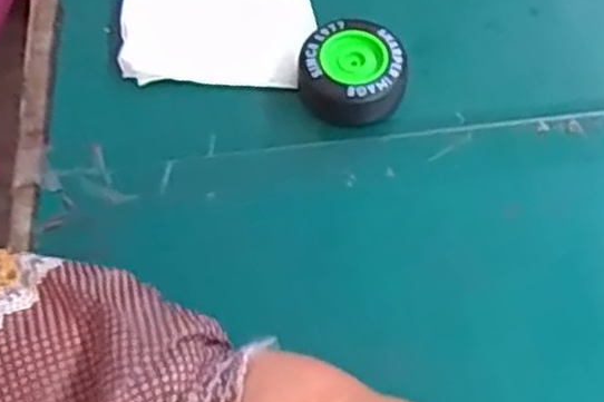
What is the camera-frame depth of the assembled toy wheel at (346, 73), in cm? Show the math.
Opposite edges: (297, 73), (407, 73)
Actual span parallel to the image plane ≈ 5.1 cm
Apparent span = 407 − 297 = 110 px
Focal length ≈ 870 px
Distance from the camera = focal length × actual span / apparent span = 870 × 5.1 / 110 = 40.3 cm
